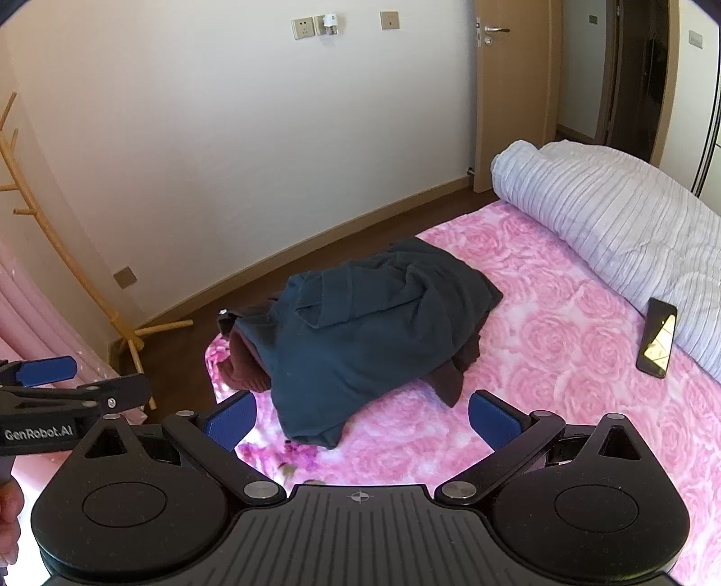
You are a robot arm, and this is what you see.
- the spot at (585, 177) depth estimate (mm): 642
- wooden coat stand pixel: (68, 262)
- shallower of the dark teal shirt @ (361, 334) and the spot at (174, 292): dark teal shirt @ (361, 334)
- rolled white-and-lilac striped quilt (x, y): (631, 217)
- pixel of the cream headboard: Not in frame.
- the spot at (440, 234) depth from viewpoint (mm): 755
